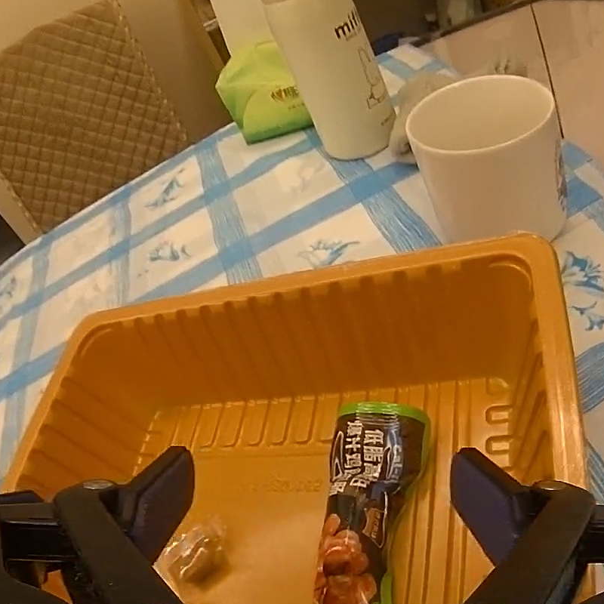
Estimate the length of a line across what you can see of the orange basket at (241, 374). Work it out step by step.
Actual size ≈ 14.2 cm
Edge pixels: (266, 280), (315, 571)
Size in pixels = √((315 - 266)² + (571 - 280)²) = 295 px
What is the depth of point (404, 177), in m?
0.42
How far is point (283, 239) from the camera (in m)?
0.42
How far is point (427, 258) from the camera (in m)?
0.25
